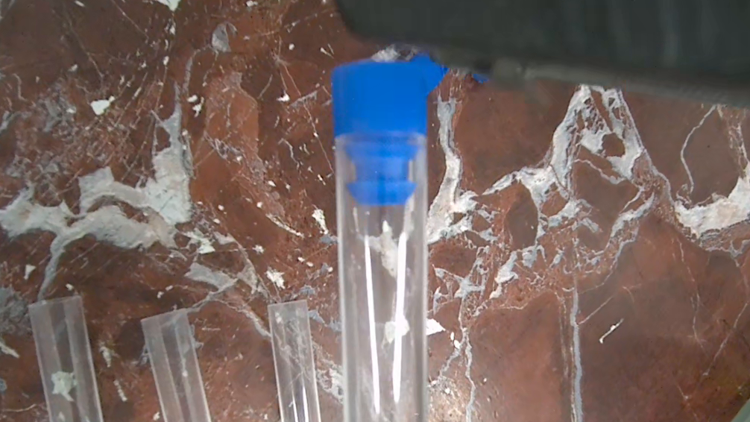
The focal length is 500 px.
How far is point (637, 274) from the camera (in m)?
0.259
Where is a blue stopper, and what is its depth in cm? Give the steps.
Pixel: (381, 92)
Edges: (334, 130), (426, 130)
Apparent span = 426 - 334 = 92 px
Physical span ≈ 1.4 cm
Depth = focal length * physical span / apparent span = 500 * 1.4 / 92 = 7.6 cm
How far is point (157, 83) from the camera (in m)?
0.193
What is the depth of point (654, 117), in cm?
26.9
